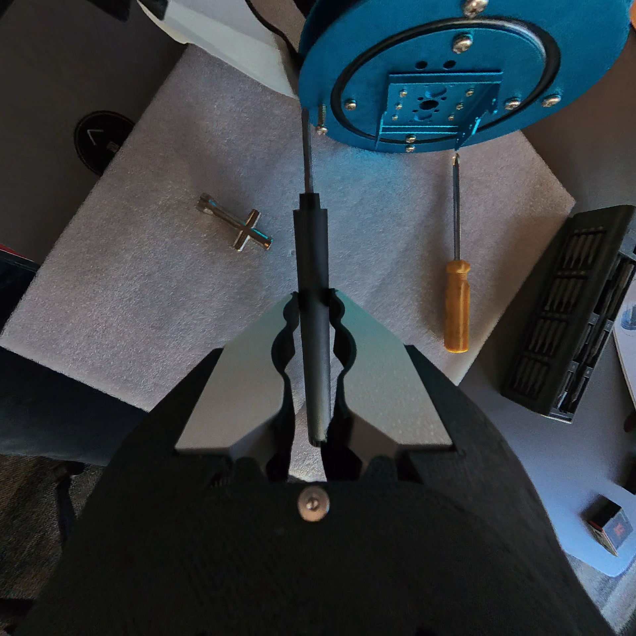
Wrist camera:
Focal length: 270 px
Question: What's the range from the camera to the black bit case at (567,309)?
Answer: It's about 21.2 centimeters away.

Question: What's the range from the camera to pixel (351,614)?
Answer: It's about 3.8 centimeters away.

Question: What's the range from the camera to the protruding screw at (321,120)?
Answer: It's about 12.8 centimeters away.

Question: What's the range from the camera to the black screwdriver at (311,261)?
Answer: It's about 13.3 centimeters away.

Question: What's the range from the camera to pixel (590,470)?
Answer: It's about 29.6 centimeters away.

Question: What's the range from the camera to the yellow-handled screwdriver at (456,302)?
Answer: It's about 19.6 centimeters away.

